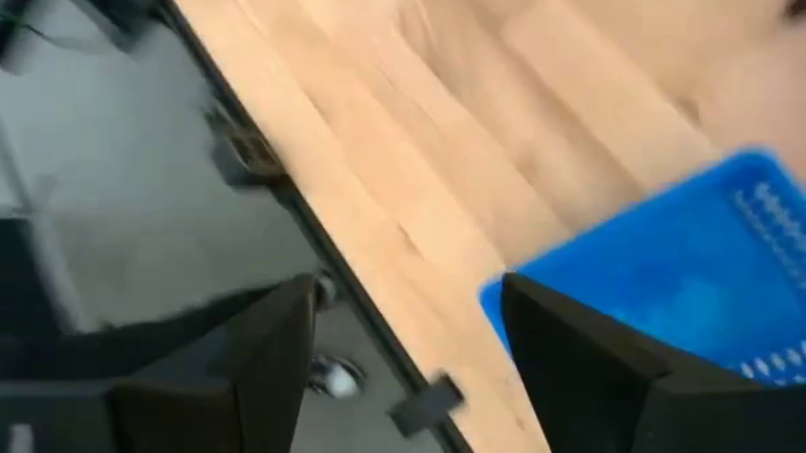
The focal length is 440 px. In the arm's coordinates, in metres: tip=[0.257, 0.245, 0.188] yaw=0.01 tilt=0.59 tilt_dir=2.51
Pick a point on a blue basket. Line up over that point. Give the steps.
Blue basket: at (699, 266)
Going straight down, the gripper lands at: (537, 237)
Error right in the picture ≈ 0.090 m
Error up in the picture ≈ -0.012 m
Picture right, in the arm's axes = (cos(yaw), sin(yaw)) = (cos(0.01), sin(0.01)) = (1.000, 0.010)
Picture up, in the arm's axes = (-sin(yaw), cos(yaw)) = (-0.010, 1.000)
Move = error right × picture right + error up × picture up = 0.090 × (1.000, 0.010) + (-0.012) × (-0.010, 1.000) = (0.090, -0.011) m
Target = tip + move = (0.257, 0.245) + (0.090, -0.011) = (0.347, 0.234) m
Length of the move = √(0.090² + (-0.011)²) = 0.091 m
Lined up before the move (within 0.02 m)? 0.091 ≥ 0.02, so no
